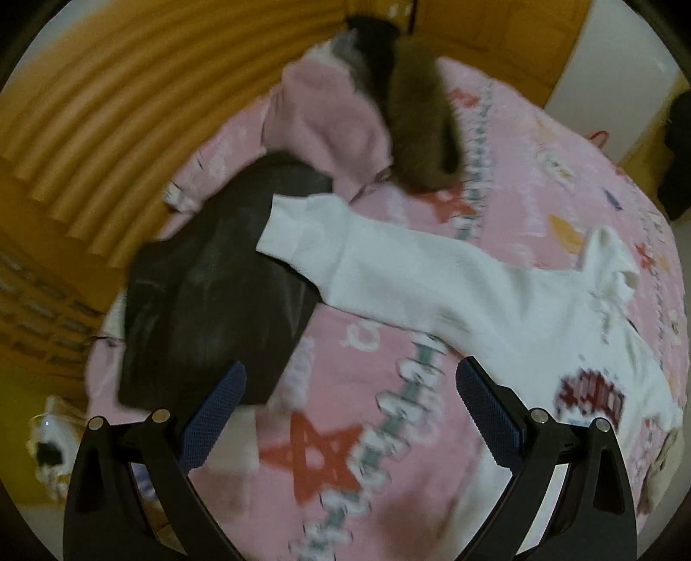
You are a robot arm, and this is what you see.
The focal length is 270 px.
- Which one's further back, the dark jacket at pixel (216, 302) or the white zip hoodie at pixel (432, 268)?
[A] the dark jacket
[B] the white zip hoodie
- B
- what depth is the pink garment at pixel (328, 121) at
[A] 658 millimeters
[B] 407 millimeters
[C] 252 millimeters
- B
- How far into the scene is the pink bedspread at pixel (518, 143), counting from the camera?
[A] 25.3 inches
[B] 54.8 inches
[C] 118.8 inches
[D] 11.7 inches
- A
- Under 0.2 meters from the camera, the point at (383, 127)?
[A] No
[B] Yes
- A
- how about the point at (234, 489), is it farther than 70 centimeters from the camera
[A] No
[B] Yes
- A
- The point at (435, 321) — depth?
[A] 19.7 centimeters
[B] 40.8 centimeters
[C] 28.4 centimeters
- B
